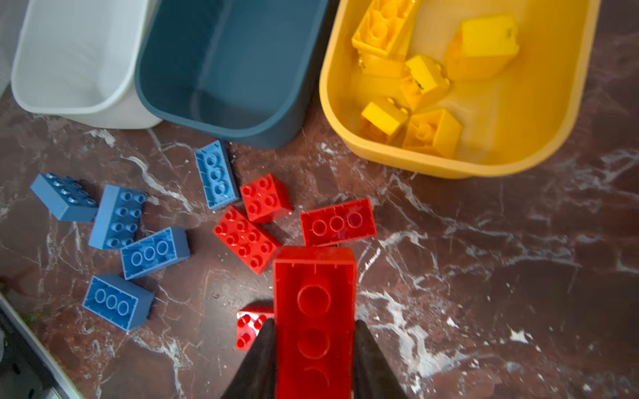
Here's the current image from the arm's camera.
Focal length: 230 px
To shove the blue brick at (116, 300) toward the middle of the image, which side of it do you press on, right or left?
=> left
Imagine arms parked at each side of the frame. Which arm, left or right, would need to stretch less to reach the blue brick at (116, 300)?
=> left
